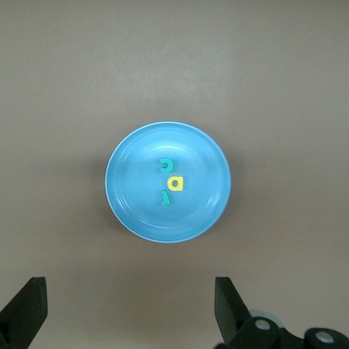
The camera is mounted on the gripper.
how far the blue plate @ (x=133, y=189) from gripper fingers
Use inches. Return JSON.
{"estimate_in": 12.3}
